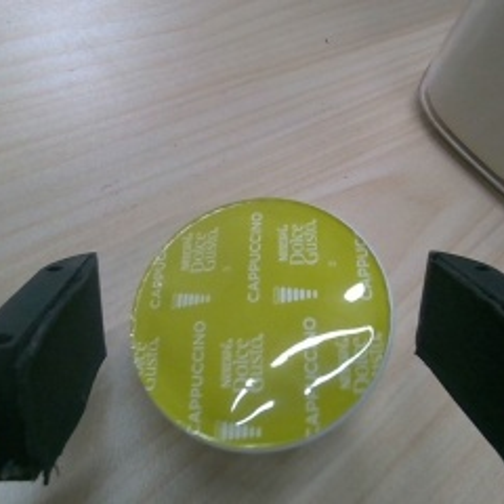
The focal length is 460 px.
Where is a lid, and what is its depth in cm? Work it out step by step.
Location: (261, 337)
Endpoints: (260, 200), (260, 450)
Span in the image = 450 - 200 = 250 px
Physical span ≈ 5.3 cm
Depth = focal length · physical span / span in the image = 460 · 5.3 / 250 = 9.8 cm
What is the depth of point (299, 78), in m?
0.193
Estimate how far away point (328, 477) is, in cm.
11.4
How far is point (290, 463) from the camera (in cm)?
11.4
